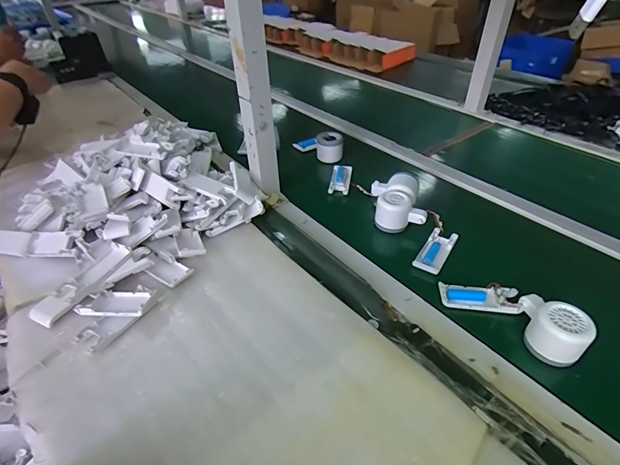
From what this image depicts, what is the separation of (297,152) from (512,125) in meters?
0.572

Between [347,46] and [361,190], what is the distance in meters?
0.989

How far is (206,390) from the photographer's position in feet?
1.269

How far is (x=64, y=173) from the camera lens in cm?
65.5

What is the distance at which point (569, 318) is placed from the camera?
0.409 meters

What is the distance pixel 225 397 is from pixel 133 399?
0.100m

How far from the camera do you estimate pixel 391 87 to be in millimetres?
1160

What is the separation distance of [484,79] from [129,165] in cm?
88.7

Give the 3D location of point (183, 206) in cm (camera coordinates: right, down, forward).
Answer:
(-21.3, -4.3, 60.1)

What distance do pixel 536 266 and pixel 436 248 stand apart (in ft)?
0.493

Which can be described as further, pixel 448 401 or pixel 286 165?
pixel 286 165

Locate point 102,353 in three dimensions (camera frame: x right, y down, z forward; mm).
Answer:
(-249, 145, 431)

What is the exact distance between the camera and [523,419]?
0.370m

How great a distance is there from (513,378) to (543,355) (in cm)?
5.0

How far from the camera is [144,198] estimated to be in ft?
1.957

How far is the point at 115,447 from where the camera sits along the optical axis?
347mm

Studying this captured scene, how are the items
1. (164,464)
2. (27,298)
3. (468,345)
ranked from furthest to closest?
1. (27,298)
2. (468,345)
3. (164,464)

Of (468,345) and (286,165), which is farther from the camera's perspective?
(286,165)

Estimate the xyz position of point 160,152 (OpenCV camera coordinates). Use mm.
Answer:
(-259, -139, 618)

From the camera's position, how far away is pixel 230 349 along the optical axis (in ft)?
1.411

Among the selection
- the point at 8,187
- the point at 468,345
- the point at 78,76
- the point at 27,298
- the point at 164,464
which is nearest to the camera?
the point at 164,464

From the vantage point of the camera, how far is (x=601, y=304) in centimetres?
50.0

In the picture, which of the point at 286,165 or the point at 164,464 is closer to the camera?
the point at 164,464
